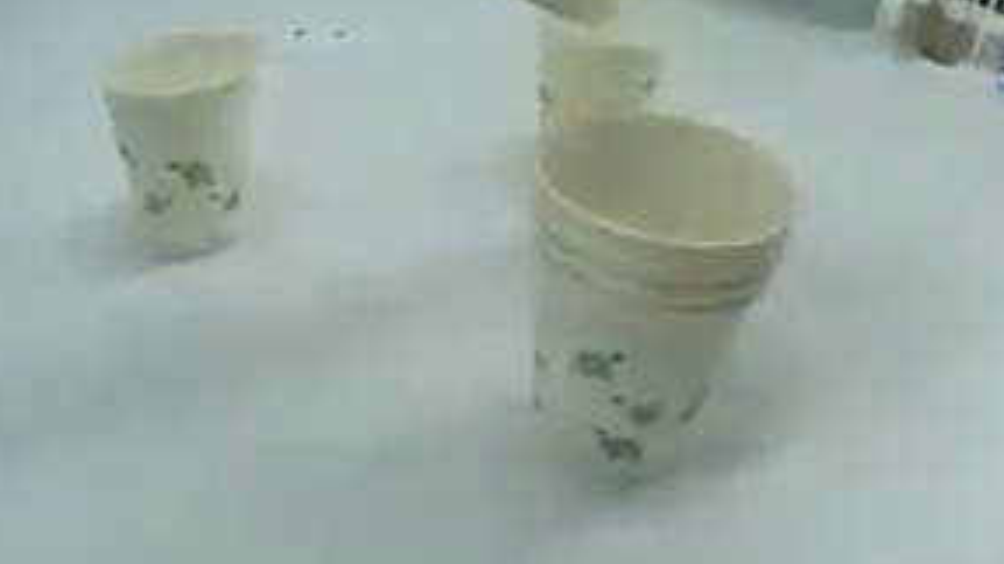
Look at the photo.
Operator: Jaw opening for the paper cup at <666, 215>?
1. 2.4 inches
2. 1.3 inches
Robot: 1
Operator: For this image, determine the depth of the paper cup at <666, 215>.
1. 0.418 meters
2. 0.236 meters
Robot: 2
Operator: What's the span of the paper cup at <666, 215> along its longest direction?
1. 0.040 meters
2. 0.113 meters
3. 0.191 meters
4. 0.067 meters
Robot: 2
